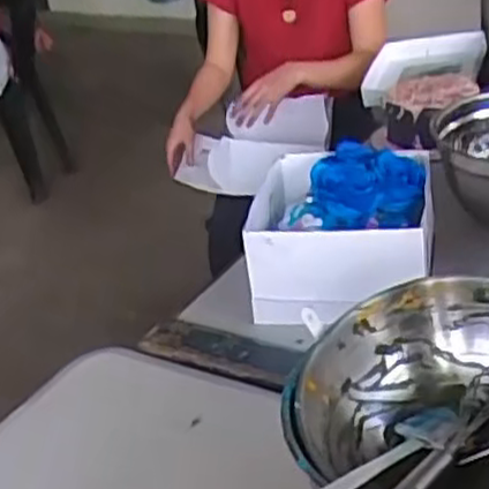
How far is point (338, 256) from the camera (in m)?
0.948
